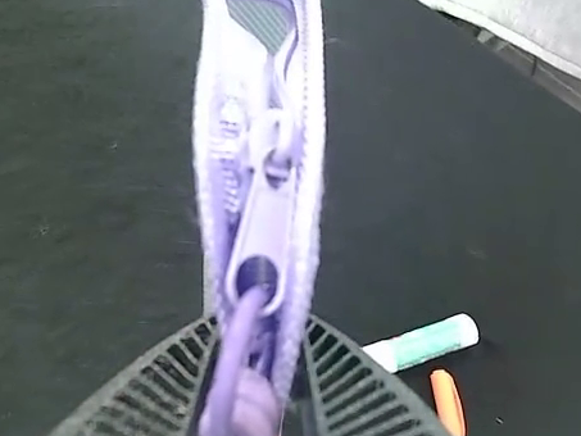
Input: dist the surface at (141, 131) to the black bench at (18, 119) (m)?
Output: 0.080 metres
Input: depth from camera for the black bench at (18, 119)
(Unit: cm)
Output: 39.6 centimetres
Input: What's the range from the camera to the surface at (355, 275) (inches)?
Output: 15.2 inches
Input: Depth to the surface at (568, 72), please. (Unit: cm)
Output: 59.5 centimetres
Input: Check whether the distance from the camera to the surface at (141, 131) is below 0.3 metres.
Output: no
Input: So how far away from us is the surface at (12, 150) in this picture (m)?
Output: 0.385 metres
